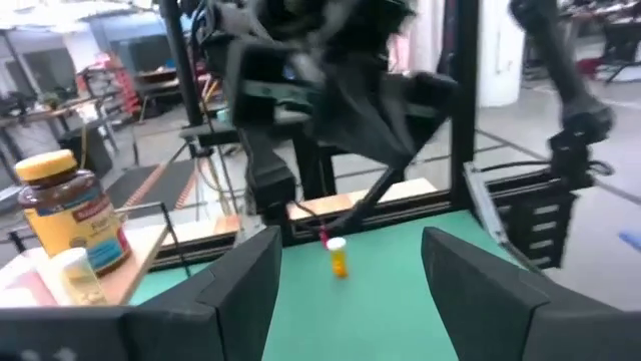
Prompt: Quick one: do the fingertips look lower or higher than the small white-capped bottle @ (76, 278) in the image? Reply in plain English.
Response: The fingertips are higher in the image.

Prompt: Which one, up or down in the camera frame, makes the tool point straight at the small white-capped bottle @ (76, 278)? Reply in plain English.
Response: Go down.

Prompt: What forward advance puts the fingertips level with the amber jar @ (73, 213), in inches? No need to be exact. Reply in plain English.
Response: About 8 inches along the axis.

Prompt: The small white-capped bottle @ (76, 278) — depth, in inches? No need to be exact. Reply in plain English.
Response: The small white-capped bottle @ (76, 278) sits about 11 inches away.

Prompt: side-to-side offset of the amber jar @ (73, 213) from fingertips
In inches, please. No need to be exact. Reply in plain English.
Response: Approximately 10 inches left.

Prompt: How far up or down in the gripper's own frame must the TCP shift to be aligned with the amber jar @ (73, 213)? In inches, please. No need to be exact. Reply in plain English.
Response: The gripper's vertical error to the amber jar @ (73, 213), expressed in its own frame, is 3 inches down.

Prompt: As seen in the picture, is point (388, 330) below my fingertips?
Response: Yes.

